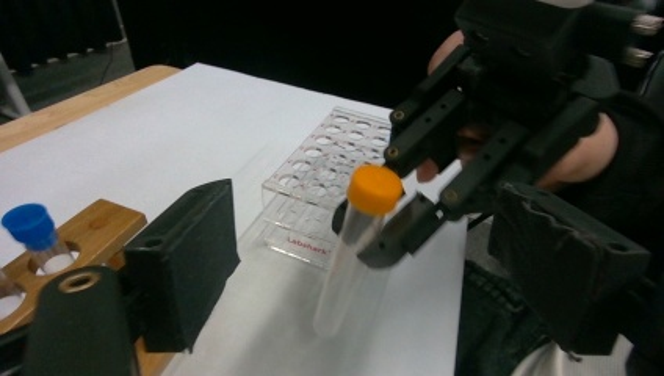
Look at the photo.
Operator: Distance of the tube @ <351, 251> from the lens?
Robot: 15.3 cm
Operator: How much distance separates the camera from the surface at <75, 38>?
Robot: 206.9 cm
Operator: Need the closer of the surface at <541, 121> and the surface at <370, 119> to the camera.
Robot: The surface at <541, 121>
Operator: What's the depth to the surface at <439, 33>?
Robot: 87.6 cm
